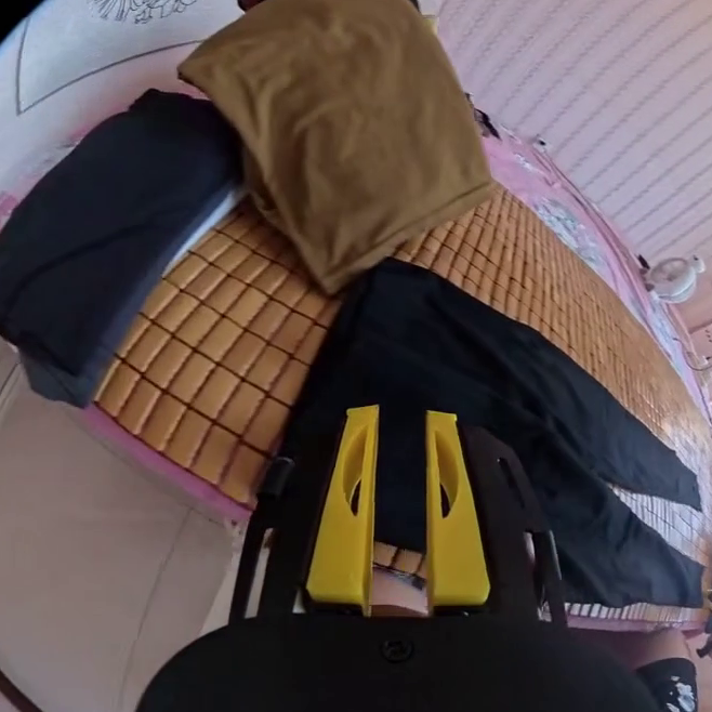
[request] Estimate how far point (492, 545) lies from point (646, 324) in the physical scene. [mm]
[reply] Approximately 1227 millimetres.
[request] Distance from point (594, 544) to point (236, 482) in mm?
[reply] Approximately 450 millimetres.
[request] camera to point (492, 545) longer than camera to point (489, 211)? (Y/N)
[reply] N.
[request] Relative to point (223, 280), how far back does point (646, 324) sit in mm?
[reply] Approximately 479 millimetres.
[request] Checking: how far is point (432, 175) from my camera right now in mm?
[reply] Approximately 296 millimetres.
